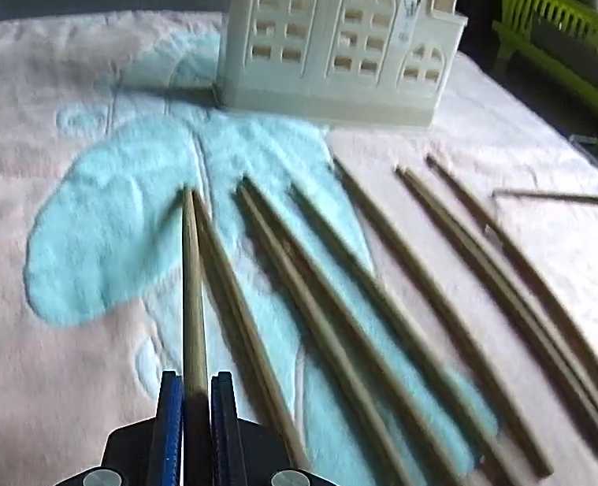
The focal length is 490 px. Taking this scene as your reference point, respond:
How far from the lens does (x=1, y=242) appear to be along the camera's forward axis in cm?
21.0

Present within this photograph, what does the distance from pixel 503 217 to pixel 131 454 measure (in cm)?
32.0

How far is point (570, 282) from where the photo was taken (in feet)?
0.98

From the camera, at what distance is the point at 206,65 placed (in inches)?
17.11

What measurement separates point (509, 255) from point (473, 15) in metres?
0.96

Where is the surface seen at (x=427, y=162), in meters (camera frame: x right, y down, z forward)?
(0.102, -0.062, 0.368)

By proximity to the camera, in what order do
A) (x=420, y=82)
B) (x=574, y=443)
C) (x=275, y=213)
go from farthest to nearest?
(x=420, y=82), (x=275, y=213), (x=574, y=443)

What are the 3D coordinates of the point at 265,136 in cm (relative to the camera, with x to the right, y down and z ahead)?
(-2.3, -7.6, 34.2)

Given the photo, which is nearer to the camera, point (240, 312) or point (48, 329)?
point (48, 329)

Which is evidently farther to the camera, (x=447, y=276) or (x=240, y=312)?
(x=447, y=276)

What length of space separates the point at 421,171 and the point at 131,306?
24.0 cm

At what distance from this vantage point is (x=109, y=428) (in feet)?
0.52

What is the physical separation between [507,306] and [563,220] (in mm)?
153

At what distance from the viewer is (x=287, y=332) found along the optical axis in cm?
21.5

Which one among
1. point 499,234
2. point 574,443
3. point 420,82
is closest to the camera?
point 574,443

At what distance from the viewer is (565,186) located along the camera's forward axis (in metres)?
0.41

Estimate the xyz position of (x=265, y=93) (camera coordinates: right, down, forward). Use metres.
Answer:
(-0.023, -0.113, 0.356)

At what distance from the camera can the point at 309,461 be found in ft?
0.56

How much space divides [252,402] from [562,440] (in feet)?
0.52

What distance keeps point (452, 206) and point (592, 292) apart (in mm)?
121

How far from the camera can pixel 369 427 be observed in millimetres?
185

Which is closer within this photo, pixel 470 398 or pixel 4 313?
pixel 4 313

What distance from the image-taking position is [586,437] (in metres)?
0.20
